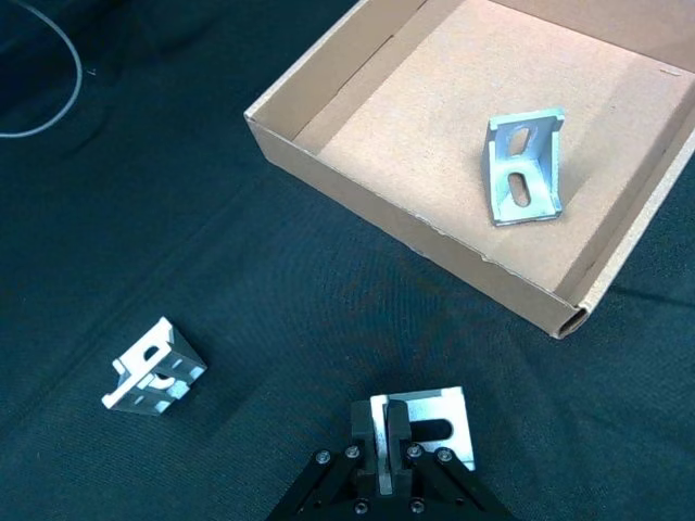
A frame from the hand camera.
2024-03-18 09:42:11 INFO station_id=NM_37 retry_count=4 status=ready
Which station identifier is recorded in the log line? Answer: NM_37
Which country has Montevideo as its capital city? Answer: Montevideo is the capital city of Uruguay.
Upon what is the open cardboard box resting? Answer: On a dark cloth
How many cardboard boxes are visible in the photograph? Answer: There is one cardboard box visible.
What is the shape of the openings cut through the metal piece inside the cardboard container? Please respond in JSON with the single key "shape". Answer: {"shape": "elongated oval"}
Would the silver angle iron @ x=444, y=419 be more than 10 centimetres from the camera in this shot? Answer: yep
